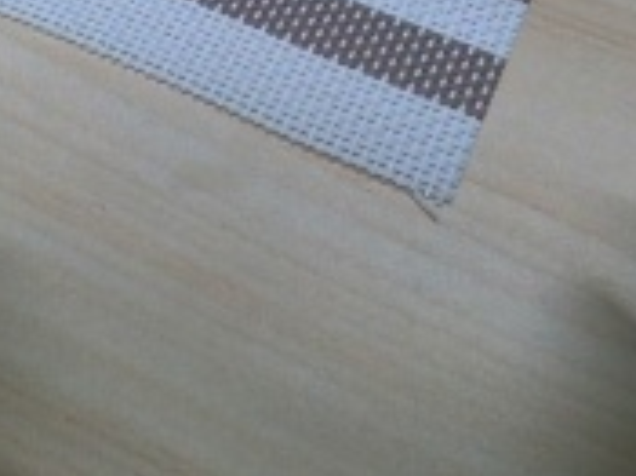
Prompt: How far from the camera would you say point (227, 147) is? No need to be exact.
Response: 4 in

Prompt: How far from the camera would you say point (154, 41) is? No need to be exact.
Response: 4 in

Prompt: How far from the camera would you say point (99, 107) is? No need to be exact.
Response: 4 in

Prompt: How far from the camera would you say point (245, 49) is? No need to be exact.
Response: 4 in

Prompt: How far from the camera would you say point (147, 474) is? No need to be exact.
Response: 4 in

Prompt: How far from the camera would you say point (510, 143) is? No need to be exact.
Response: 4 in

